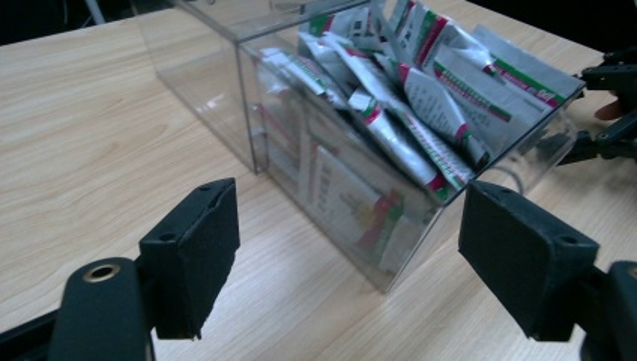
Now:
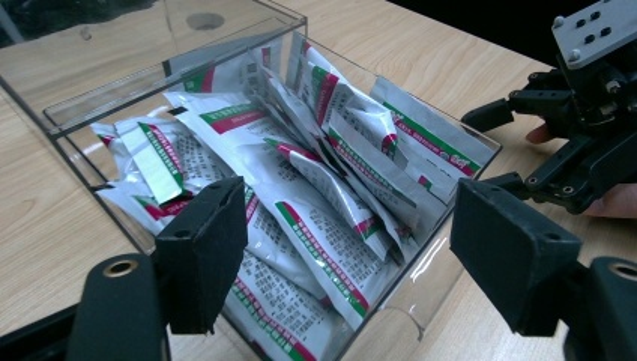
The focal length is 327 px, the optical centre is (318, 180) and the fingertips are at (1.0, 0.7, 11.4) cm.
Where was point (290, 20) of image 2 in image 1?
out of view
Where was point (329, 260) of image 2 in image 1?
[437, 153]
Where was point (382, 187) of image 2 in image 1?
[479, 107]
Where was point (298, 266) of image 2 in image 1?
[414, 152]
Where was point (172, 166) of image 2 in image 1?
[313, 75]
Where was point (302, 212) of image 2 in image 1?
[414, 120]
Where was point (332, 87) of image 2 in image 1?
[440, 29]
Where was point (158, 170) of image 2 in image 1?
[303, 77]
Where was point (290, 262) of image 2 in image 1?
[408, 149]
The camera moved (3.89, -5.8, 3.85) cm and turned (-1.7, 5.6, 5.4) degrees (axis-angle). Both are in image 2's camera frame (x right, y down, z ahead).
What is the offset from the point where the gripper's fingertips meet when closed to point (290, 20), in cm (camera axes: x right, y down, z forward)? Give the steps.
Same point in image 1: out of view, so can't triangulate
Depth ≈ 20.7 cm
Right of the camera = (x − centre x) × depth ÷ focal length = (290 − 318) × 20.7 ÷ 327 = -1.8 cm
Down from the camera = (y − centre y) × depth ÷ focal length = (20 − 180) × 20.7 ÷ 327 = -10.1 cm
From the fingertips = (right, down, depth) − fingertips = (-1.8, -10.1, 20.7) − (1.0, 0.7, 11.4) = (-2.8, -10.8, 9.3) cm
Would closing now pinch that exact spot? no
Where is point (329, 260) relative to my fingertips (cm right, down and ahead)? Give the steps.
Same point in image 1: (437, 153)
Lens distortion: small
Corrected for the turn = (437, 153) rotated by (1.7, -5.6, -5.4) degrees = (399, 135)
Parallax in y = 135 − 260 = -125 px
Pixels from centre = 135 − 180 = -45 px
Depth = (focal length × move down − pixels from centre × move ahead) ÷ parallax = (327 × (-5.8) − (-45) × 3.85) ÷ (-125) = (-1896.6 − (-173.25)) ÷ (-125) = -1723.35 ÷ (-125) = 13.8 cm
Right of the camera = (x − centre x) × depth ÷ focal length = (329 − 318) × 13.8 ÷ 327 = 0.5 cm
Down from the camera = (y − centre y) × depth ÷ focal length = (260 − 180) × 13.8 ÷ 327 = 3.4 cm
From the fingertips = (right, down, depth) − fingertips = (0.5, 3.4, 13.8) − (1.0, 0.7, 11.4) = (-0.5, 2.7, 2.4) cm
Would closing now pinch that exact spot? no
